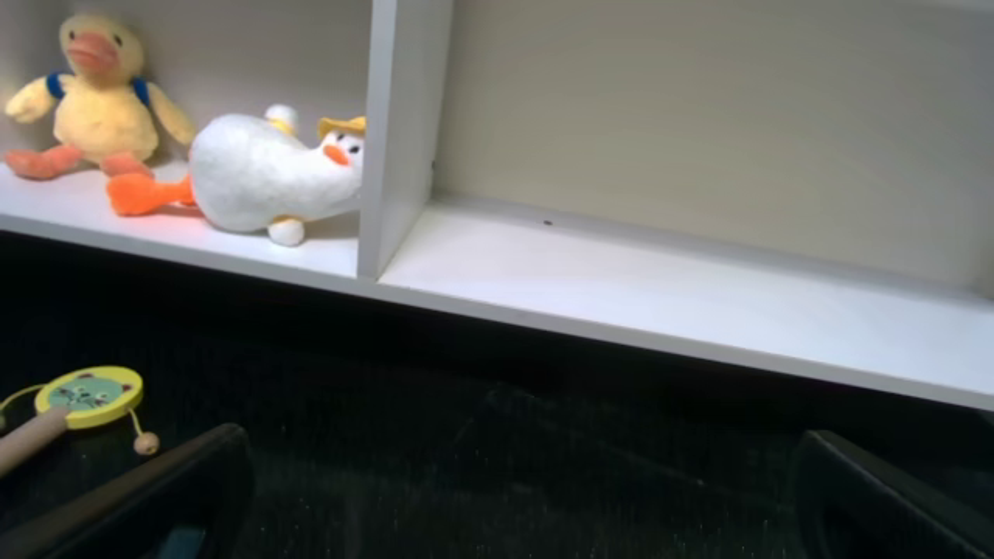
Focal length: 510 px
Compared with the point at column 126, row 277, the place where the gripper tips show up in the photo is lower.
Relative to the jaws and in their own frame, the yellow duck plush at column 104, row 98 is 11.7 in to the left, 0.7 in up and 12.6 in forward.
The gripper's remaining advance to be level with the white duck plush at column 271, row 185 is 9.1 in.
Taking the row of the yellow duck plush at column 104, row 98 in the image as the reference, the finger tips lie below it.
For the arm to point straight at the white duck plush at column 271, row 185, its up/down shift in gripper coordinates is 0.8 in down.
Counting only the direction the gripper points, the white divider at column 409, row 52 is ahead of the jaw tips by 9.6 in.
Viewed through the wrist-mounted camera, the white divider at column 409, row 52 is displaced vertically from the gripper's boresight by 2.1 in up.
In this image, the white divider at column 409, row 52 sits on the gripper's left.
